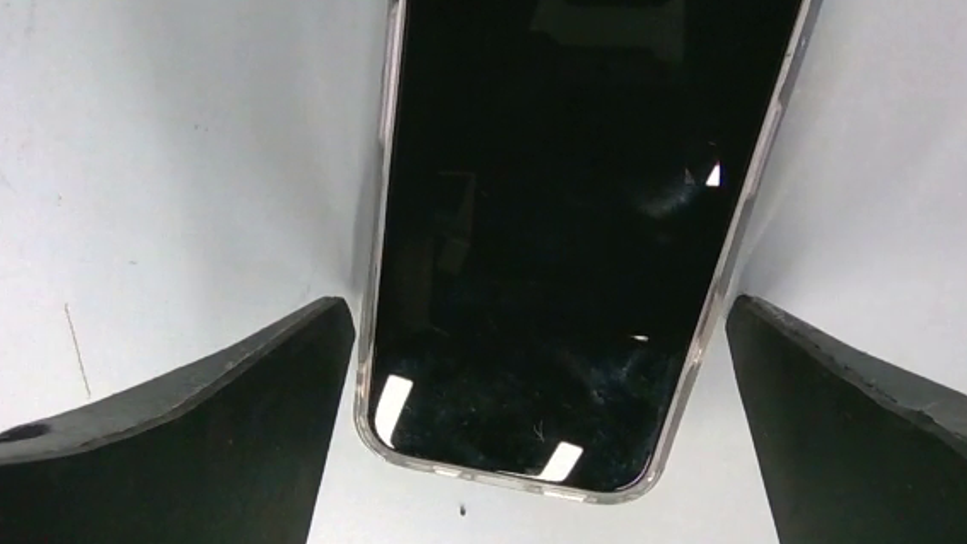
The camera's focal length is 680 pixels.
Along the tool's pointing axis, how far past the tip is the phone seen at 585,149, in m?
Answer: Around 0.017m forward.
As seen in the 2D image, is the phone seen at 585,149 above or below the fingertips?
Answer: In the 2D image, the phone seen at 585,149 is above the fingertips.
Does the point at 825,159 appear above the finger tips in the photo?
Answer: Yes.
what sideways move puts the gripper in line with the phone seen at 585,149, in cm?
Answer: 1.1cm to the right.
